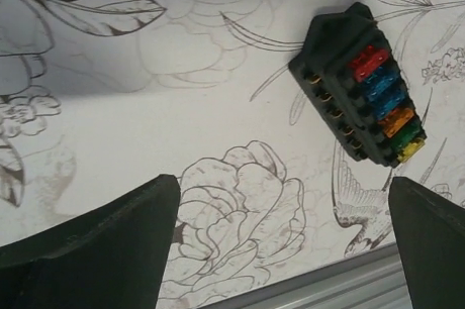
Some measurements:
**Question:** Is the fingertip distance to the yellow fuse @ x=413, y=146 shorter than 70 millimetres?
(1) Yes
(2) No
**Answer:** 2

